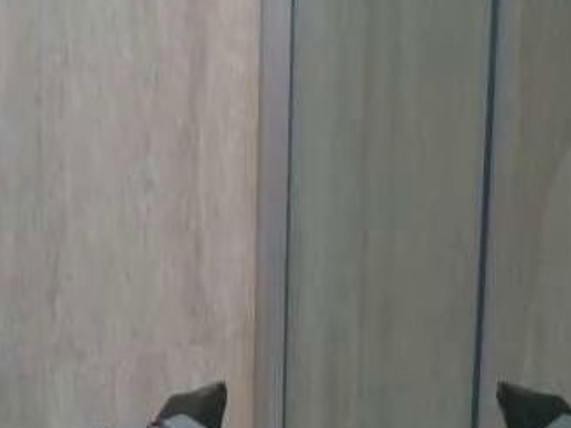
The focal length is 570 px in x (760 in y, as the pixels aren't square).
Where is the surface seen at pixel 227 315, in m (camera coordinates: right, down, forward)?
(-0.077, 0.104, 0.790)

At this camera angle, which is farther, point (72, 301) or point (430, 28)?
point (72, 301)

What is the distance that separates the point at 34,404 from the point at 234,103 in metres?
0.374

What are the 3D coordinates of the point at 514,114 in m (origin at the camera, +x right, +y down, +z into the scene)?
(0.175, -0.057, 0.417)

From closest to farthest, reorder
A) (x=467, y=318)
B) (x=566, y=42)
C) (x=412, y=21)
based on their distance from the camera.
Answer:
(x=566, y=42) → (x=467, y=318) → (x=412, y=21)

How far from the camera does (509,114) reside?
41.9cm

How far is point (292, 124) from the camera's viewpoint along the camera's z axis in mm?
749

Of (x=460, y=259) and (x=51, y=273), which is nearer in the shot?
(x=460, y=259)

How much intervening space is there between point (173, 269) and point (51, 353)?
0.162 metres

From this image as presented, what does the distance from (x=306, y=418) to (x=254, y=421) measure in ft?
0.369

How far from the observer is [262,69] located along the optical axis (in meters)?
0.766

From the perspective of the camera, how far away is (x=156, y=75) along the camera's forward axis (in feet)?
2.369

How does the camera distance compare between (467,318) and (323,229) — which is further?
(323,229)

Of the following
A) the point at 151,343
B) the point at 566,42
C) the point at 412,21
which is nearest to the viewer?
the point at 566,42

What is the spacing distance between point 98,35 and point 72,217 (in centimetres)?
16.6

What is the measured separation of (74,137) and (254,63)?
0.237m

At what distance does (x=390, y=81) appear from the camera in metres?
0.547

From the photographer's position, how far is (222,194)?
0.770m

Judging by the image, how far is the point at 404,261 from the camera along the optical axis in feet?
1.725

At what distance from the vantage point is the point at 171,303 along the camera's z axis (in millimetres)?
760

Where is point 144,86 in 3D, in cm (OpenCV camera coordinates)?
(-17.4, -12.0, 71.8)

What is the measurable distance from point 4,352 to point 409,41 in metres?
0.536

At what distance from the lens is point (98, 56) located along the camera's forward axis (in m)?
0.694
